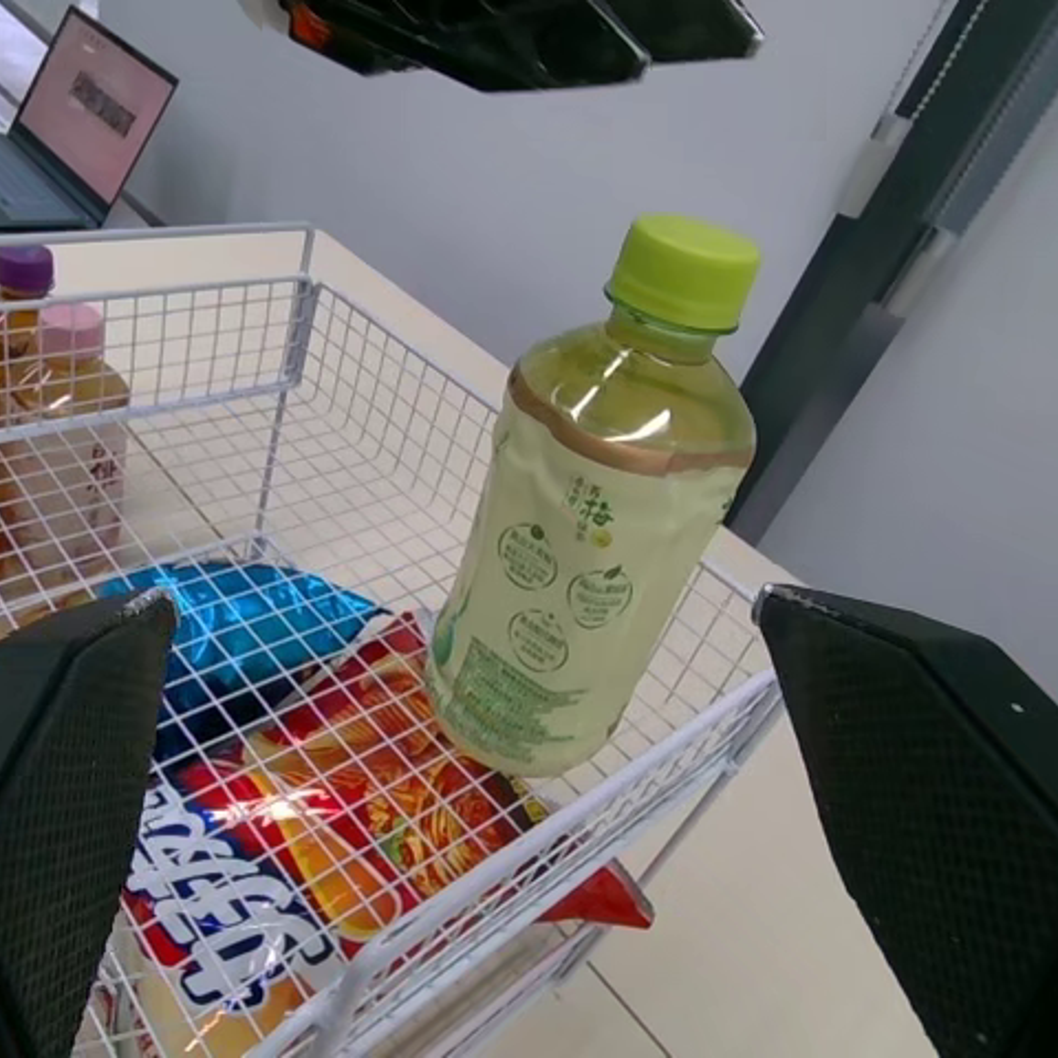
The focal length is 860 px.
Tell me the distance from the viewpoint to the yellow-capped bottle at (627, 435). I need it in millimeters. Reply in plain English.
From the lens, the yellow-capped bottle at (627, 435) is about 185 mm away.
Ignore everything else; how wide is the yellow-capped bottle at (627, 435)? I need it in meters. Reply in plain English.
The real width of the yellow-capped bottle at (627, 435) is roughly 0.056 m.
